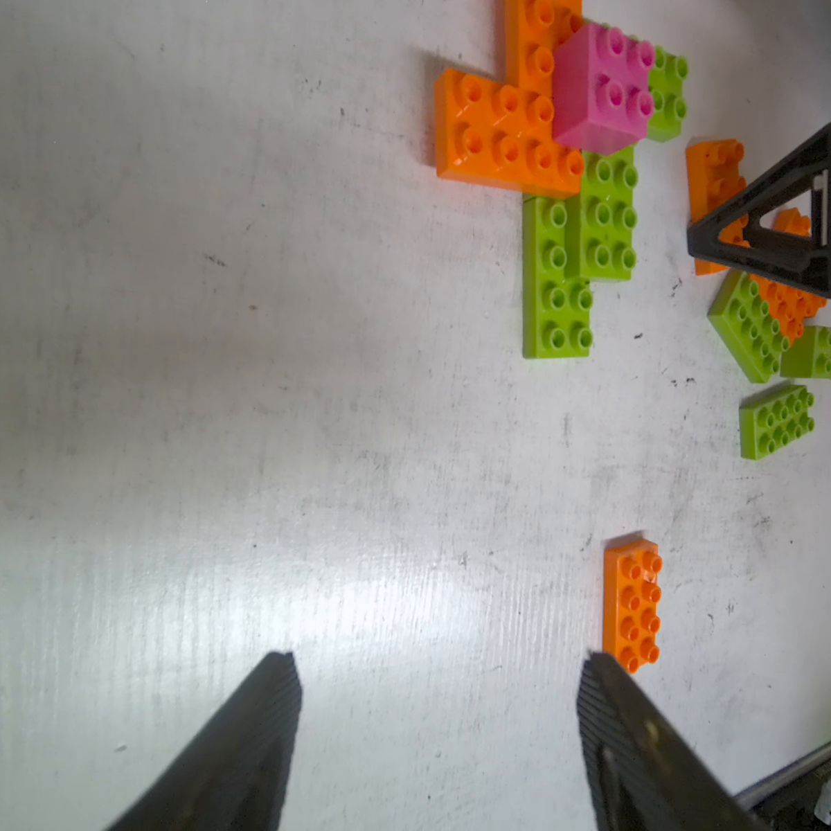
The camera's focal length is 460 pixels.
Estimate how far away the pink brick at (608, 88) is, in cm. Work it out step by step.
Actual size ≈ 3.5 cm
Opposite edges: (552, 88), (649, 89)
Size in the image = sqrt((649 - 552)^2 + (89 - 88)^2) = 97 px
Depth = focal length * actual size / size in the image = 460 * 3.5 / 97 = 16.6 cm
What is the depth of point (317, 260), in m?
0.164
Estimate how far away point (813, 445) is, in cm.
34.2
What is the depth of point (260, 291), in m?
0.156
